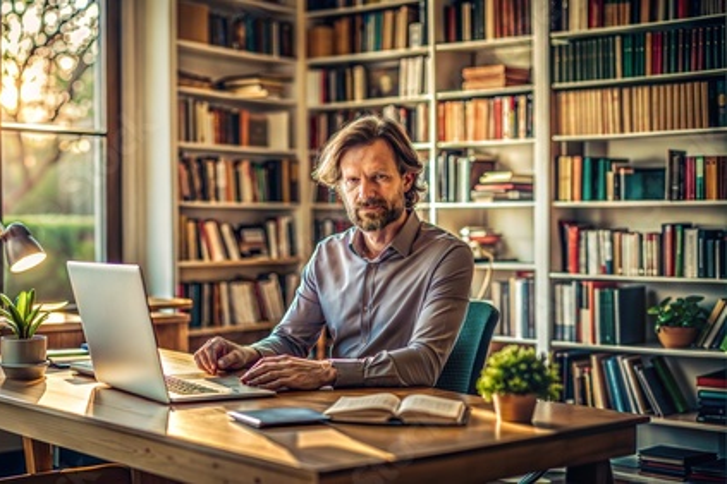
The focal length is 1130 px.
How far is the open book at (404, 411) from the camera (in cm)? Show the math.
Edges: (328, 407), (467, 410)
True size: about 28.3 cm
Apparent size = sqrt((467 - 328)^2 + (410 - 407)^2) = 139 px
Depth = focal length * true size / apparent size = 1130 * 28.3 / 139 = 230.1 cm
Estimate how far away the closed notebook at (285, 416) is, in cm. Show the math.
Edges: (235, 420), (323, 413)
True size: about 18.0 cm
Apparent size = sqrt((323 - 235)^2 + (420 - 413)^2) = 88 px
Depth = focal length * true size / apparent size = 1130 * 18.0 / 88 = 231.1 cm
